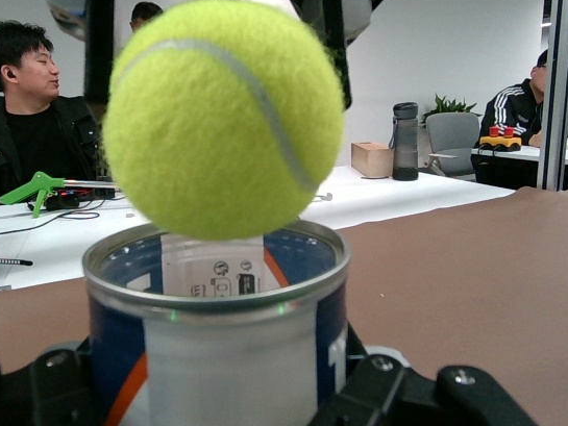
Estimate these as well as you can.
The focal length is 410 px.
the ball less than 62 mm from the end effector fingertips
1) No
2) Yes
1
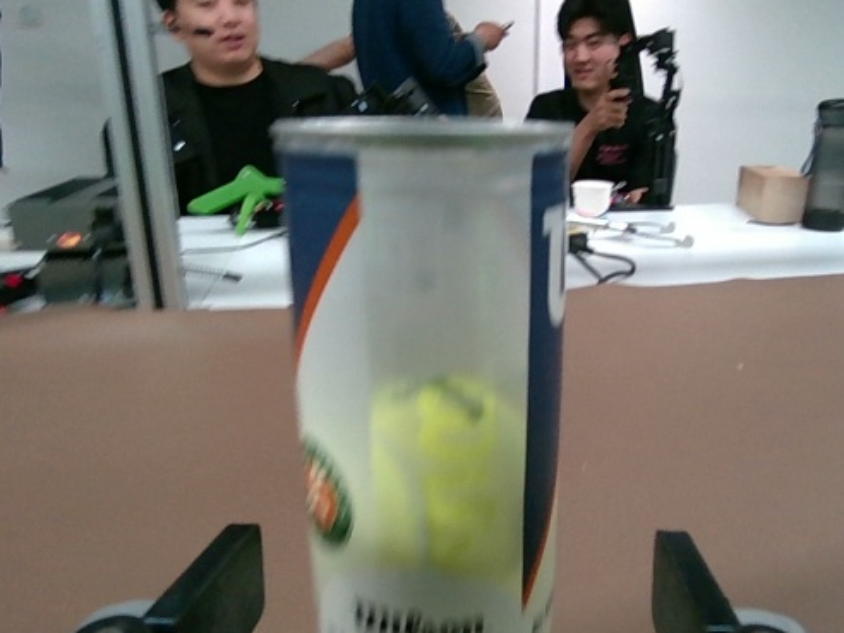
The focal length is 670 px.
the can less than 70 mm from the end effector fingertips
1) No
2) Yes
2
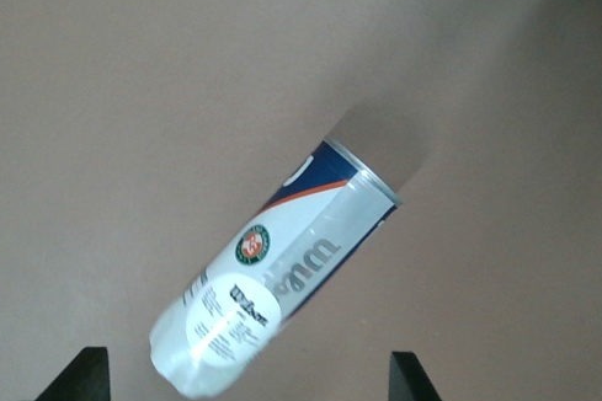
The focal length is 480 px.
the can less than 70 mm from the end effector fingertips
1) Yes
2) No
2
